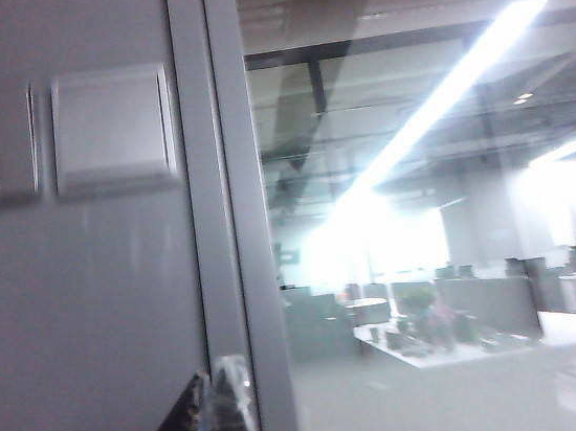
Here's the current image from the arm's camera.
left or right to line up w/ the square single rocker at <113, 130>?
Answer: left
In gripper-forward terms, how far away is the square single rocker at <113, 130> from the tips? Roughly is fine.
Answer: 0.28 m
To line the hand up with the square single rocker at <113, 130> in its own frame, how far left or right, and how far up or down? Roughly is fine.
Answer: left 0.11 m, down 0.07 m
